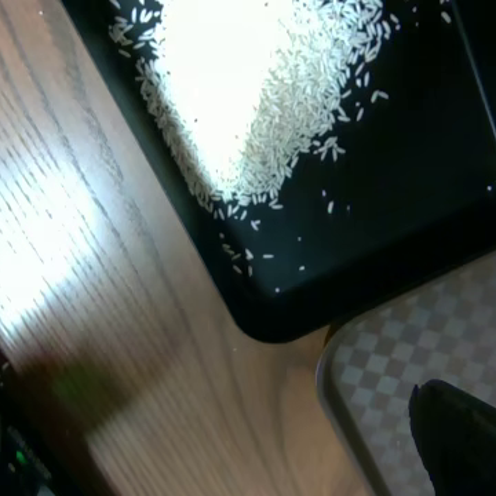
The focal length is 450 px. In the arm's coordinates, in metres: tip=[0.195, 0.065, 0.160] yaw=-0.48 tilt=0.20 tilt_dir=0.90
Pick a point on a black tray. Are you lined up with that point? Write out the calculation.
Black tray: pixel (453, 174)
Going straight down, the gripper lands at: (189, 239)
Offset right in the picture ≈ 0.151 m
Offset up in the picture ≈ 0.036 m
Picture right, in the arm's axes = (cos(yaw), sin(yaw)) = (cos(-0.48), sin(-0.48)) = (0.887, -0.462)
Picture up, in the arm's axes = (-sin(yaw), cos(yaw)) = (0.462, 0.887)
Move = offset right · picture right + offset up · picture up = 0.151 · (0.887, -0.462) + 0.036 · (0.462, 0.887) = (0.151, -0.038) m
New position = tip + move = (0.195, 0.065) + (0.151, -0.038) = (0.346, 0.027) m
Distance to move = √(0.151² + (-0.038)²) = 0.156 m
Lined up (within 0.02 m)? 0.156 ≥ 0.02, so no
